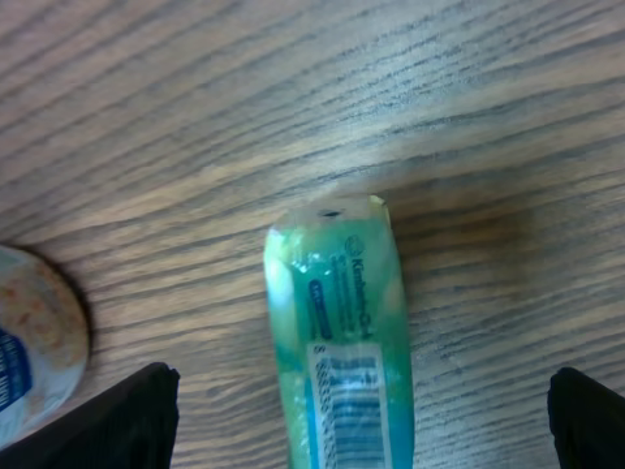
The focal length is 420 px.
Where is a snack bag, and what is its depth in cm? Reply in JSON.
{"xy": [332, 267], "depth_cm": 8.5}
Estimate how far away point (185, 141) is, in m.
0.14
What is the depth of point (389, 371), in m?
0.09
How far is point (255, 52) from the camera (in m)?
0.13
